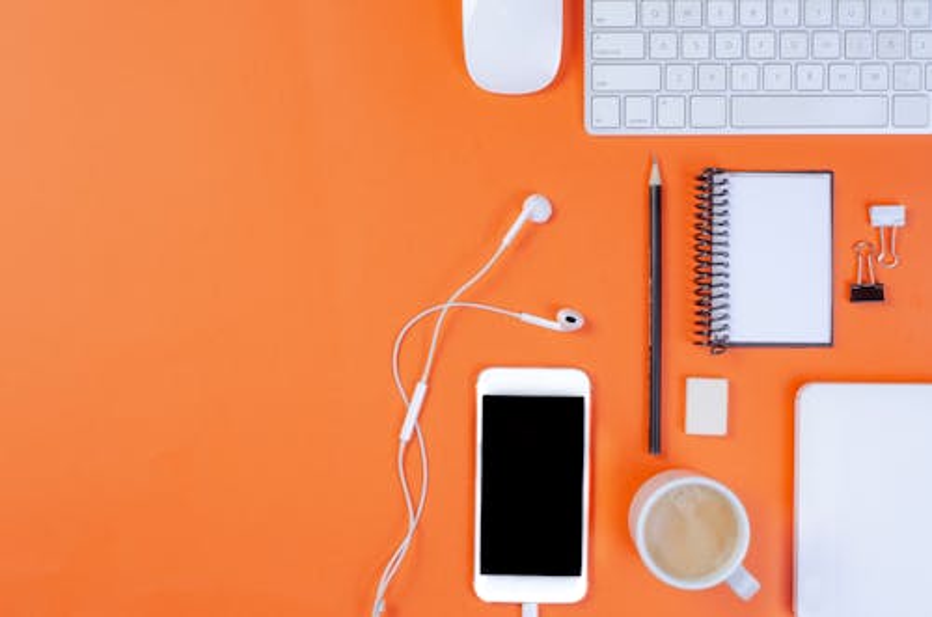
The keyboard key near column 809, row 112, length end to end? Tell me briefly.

Probably 9.1 cm.

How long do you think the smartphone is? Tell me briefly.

around 13.7 cm

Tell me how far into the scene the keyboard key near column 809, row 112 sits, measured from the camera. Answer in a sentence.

It's about 58.2 cm away.

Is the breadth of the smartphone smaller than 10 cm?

Yes.

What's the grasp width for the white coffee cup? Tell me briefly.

Close to 6.2 cm.

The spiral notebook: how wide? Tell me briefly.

Around 8.0 cm, I'd say.

